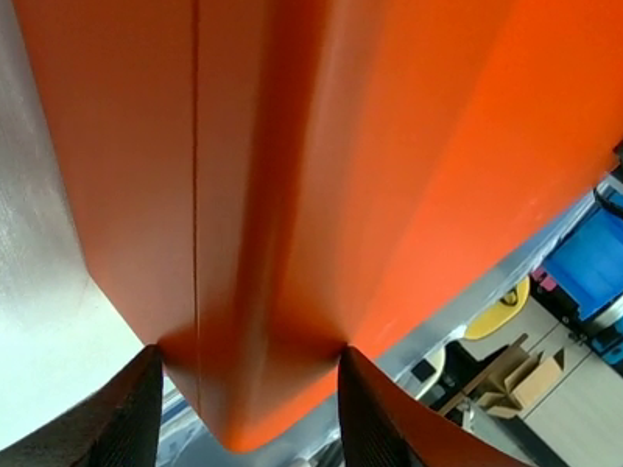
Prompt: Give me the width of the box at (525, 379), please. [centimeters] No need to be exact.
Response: 33 cm.

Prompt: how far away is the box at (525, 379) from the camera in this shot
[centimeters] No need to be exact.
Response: 253 cm.

